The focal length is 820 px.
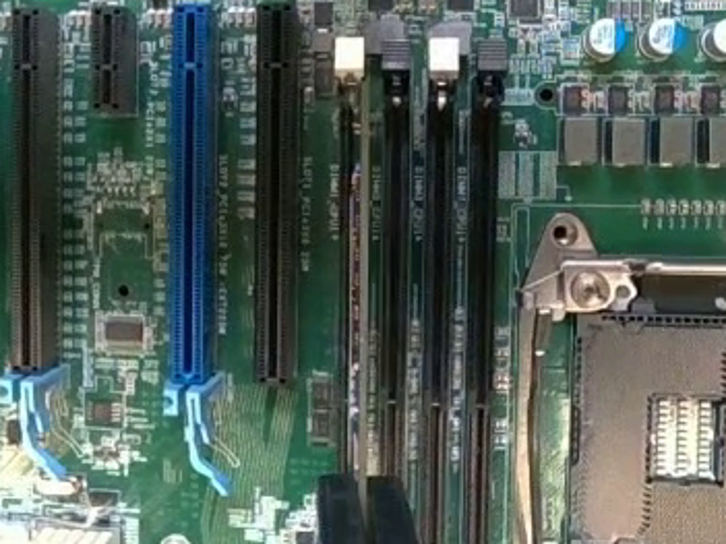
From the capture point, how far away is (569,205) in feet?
0.640

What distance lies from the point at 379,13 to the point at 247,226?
61mm

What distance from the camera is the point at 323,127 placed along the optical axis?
0.640 ft

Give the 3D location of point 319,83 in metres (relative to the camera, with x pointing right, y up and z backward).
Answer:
(-0.011, 0.046, -0.194)

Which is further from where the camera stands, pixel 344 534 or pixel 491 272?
pixel 491 272

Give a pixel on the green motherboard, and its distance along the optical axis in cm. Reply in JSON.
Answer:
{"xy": [123, 236], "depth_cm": 20.2}

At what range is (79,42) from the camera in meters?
0.196

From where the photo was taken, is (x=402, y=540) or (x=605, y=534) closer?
(x=402, y=540)

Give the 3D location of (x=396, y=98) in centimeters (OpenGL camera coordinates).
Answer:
(0.7, 4.0, -18.7)

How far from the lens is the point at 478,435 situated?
20.1 centimetres

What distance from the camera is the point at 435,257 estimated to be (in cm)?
19.5

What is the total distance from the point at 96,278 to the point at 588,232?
0.121m

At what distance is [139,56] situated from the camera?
195mm

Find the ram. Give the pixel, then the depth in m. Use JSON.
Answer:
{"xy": [352, 290], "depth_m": 0.197}

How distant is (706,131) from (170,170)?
125 millimetres

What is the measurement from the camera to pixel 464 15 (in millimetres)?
191

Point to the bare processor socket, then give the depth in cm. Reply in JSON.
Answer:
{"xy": [679, 431], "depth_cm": 19.9}

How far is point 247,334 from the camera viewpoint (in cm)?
20.3

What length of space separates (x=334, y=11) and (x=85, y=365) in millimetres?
109
